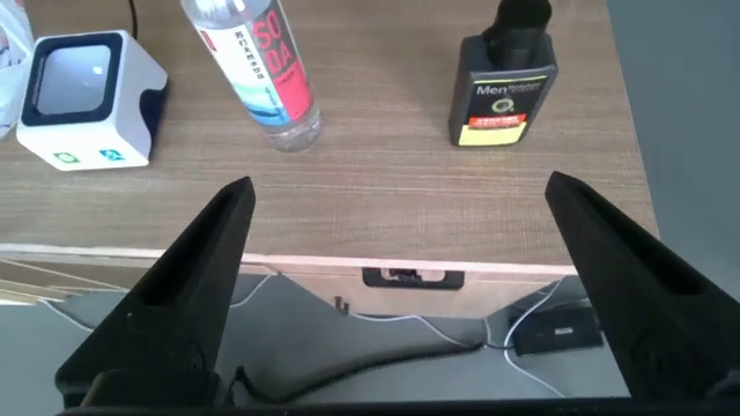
**Question:** Answer this for the image: the spot at x=297, y=317 closer to the camera than the dark bottle at x=504, y=79?
[A] Yes
[B] No
**Answer:** B

**Question:** For the log: distance between the spot at x=228, y=160 and the spot at x=297, y=317?
[A] 369.2 cm
[B] 71.9 cm
[C] 214.0 cm
[D] 124.1 cm
**Answer:** B

**Question:** Need depth of the spot at x=111, y=228 from the camera.
[A] 180.2 cm
[B] 35.2 cm
[C] 60.6 cm
[D] 104.5 cm
**Answer:** B

**Question:** What is the depth value of the spot at x=228, y=160?
[A] 36.3 cm
[B] 7.9 cm
[C] 16.9 cm
**Answer:** A

